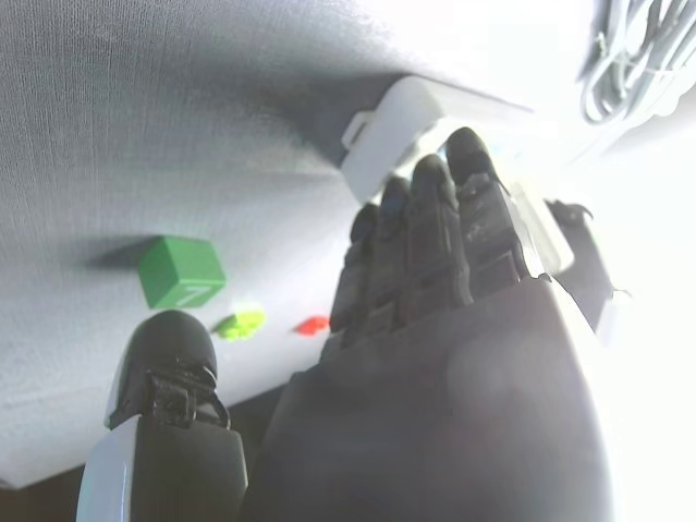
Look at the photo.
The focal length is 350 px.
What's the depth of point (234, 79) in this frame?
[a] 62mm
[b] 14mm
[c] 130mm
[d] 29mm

c

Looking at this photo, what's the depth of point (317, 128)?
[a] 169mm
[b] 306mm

a

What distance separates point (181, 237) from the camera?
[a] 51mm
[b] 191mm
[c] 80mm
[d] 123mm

b

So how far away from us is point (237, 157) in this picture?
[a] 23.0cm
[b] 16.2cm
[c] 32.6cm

b

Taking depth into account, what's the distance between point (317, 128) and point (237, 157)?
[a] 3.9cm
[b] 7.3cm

a

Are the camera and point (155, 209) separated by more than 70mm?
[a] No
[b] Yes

b

